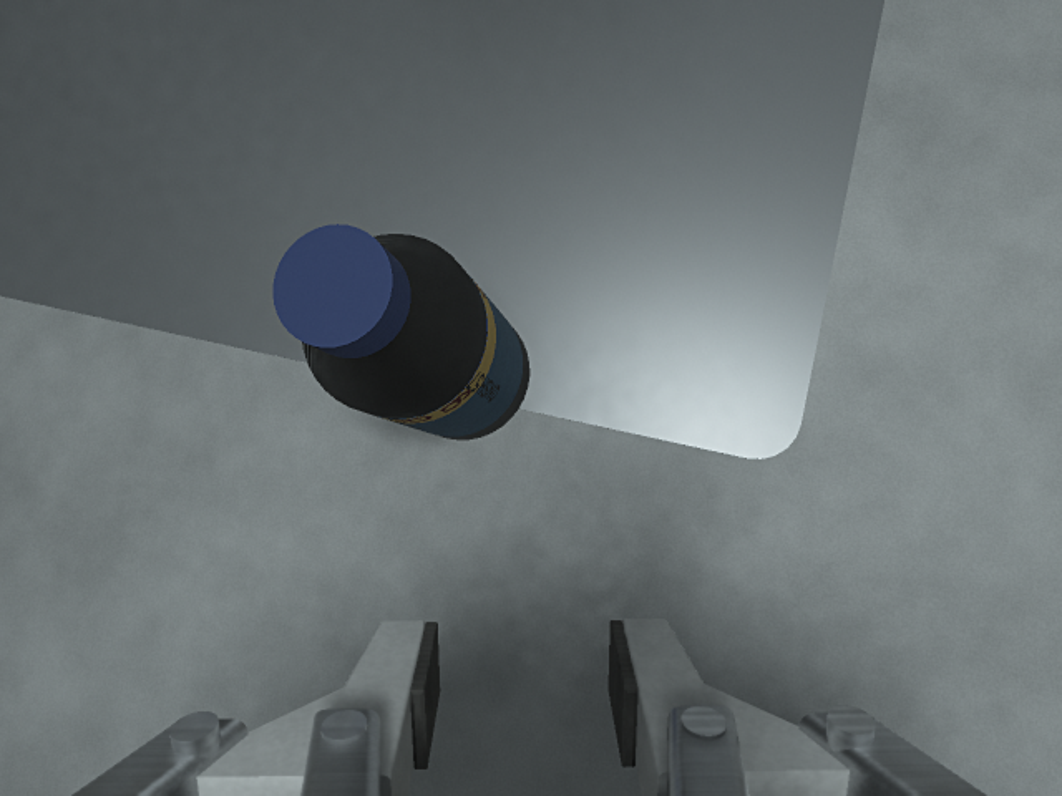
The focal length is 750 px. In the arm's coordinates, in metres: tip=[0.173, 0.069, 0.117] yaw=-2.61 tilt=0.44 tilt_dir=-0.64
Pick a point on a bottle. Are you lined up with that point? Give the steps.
Bottle: at (400, 332)
Where the gripper would land: (611, 562)
Offset right in the image ≈ -0.044 m
Offset up in the image ≈ 0.063 m
Image right, in the arm's axes = (cos(yaw), sin(yaw)) = (cos(-2.61), sin(-2.61)) = (-0.862, -0.507)
Image up, in the arm's axes = (-sin(yaw), cos(yaw)) = (0.507, -0.862)
Move = offset right · image right + offset up · image up = -0.044 · (-0.862, -0.507) + 0.063 · (0.507, -0.862) = (0.070, -0.032) m
Goal = tip + move = (0.173, 0.069) + (0.070, -0.032) = (0.243, 0.037) m
Length of the move = √(0.070² + (-0.032)²) = 0.077 m
Lined up (within 0.02 m)? 0.077 ≥ 0.02, so no
